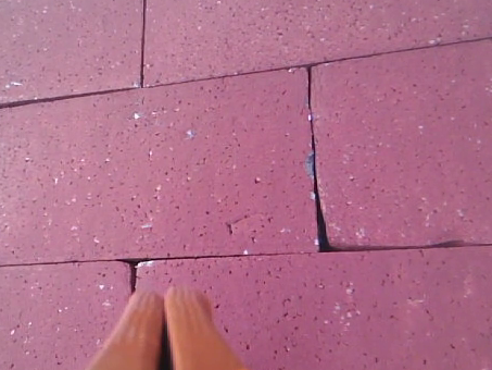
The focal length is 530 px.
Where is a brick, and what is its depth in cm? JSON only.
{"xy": [417, 127], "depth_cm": 30.7}
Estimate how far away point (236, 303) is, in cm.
31.1
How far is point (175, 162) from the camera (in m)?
0.348
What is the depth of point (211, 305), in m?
0.314
